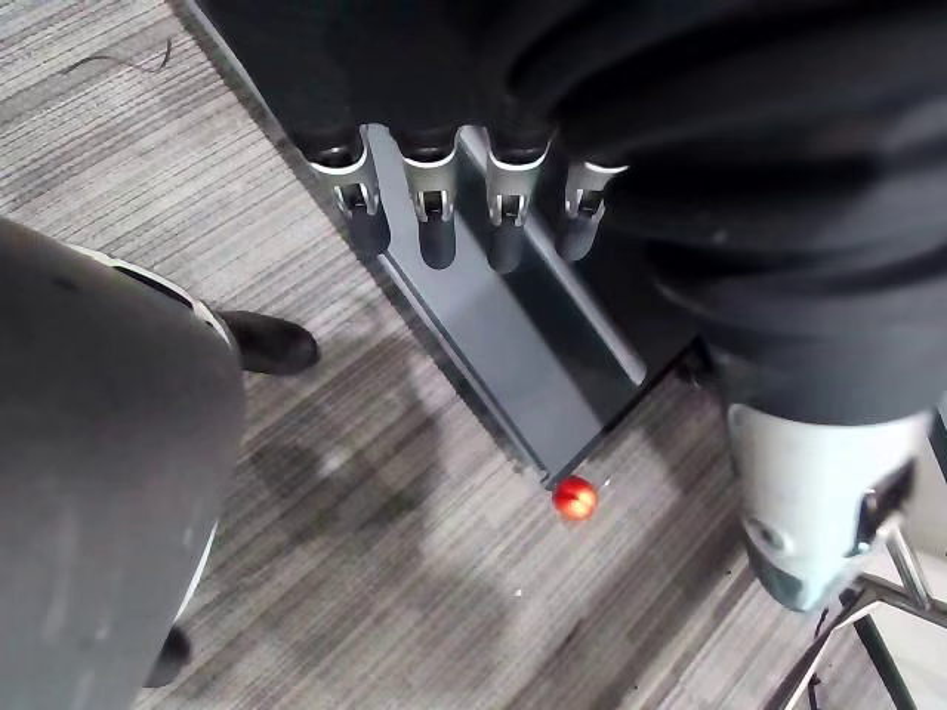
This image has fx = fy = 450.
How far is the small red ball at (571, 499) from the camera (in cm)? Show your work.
Real size ≈ 6.6 cm
Edges: (552, 499), (598, 499)
Size in the image = 598 - 552 = 46 px
Depth = focal length * real size / size in the image = 450 * 6.6 / 46 = 64.6 cm
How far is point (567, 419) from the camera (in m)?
0.536
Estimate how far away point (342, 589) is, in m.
0.584
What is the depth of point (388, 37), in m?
0.064
